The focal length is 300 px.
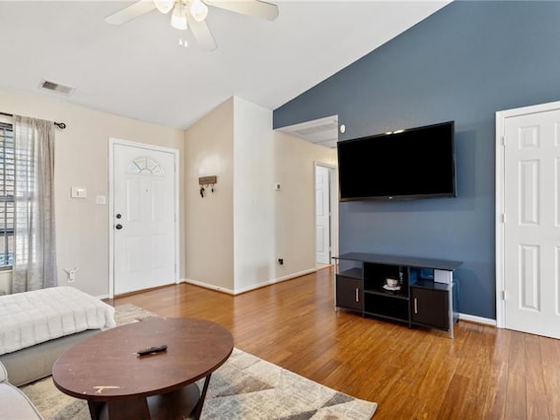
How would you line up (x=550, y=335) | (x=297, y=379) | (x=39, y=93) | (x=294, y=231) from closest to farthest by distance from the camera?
(x=297, y=379), (x=550, y=335), (x=39, y=93), (x=294, y=231)

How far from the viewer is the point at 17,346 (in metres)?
1.88

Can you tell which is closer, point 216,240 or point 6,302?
point 6,302

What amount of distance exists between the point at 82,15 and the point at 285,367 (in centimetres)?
322

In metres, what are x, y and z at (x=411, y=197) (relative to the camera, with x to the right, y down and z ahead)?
(1.40, -0.13, 3.19)

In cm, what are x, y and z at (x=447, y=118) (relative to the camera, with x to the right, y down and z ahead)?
(175, -96, 316)

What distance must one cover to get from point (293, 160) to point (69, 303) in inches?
146

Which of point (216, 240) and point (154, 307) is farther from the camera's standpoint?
point (216, 240)

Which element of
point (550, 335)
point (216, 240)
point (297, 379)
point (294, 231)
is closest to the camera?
point (297, 379)

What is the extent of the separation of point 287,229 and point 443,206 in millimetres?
2429

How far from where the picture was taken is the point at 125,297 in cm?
398

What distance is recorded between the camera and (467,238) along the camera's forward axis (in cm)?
306

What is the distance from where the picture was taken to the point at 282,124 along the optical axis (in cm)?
459

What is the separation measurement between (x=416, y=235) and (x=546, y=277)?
3.69 feet

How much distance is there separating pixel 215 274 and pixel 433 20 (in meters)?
4.09

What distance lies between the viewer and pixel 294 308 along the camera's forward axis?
11.5ft

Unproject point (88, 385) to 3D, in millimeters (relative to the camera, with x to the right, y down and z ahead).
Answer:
(-809, 742, 1251)

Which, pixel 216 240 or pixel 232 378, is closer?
pixel 232 378

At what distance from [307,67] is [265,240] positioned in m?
2.45

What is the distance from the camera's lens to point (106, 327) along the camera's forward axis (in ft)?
7.82

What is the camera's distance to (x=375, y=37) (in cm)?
343

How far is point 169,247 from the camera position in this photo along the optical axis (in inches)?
180

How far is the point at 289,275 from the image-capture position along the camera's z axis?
16.3 ft
